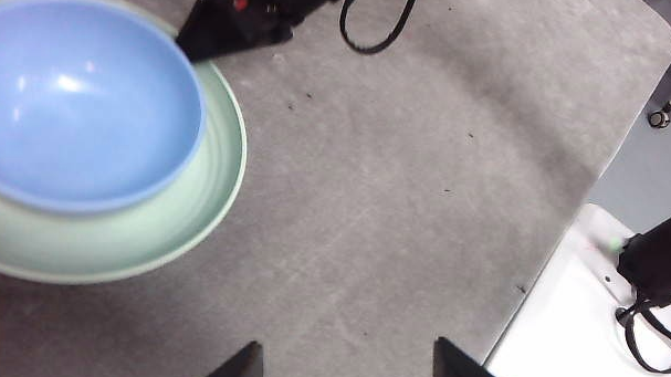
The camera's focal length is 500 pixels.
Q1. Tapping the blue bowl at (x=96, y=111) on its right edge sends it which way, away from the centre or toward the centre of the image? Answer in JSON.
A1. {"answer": "away from the centre"}

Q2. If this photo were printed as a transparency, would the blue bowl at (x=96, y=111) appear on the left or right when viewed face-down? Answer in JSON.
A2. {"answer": "right"}

